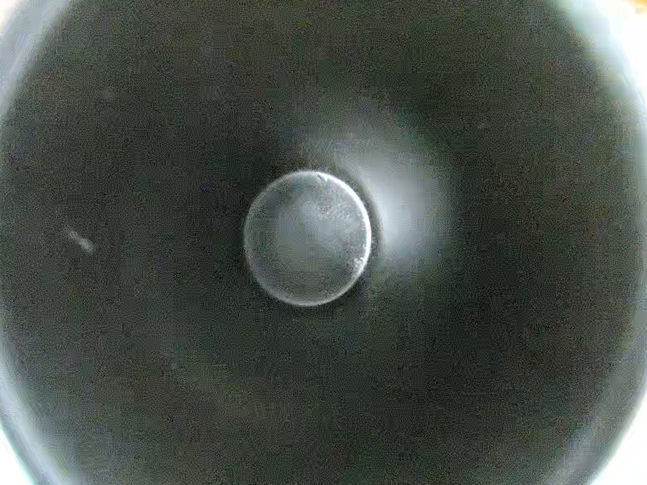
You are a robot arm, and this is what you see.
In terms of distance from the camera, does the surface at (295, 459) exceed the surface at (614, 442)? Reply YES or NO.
YES
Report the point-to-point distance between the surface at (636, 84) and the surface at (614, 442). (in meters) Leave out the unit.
0.046
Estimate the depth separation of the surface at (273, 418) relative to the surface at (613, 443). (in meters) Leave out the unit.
0.020
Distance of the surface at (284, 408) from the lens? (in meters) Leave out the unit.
0.060
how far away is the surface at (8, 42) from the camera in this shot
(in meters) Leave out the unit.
0.056
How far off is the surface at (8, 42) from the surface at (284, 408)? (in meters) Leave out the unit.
0.095
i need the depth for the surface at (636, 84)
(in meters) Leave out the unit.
0.043
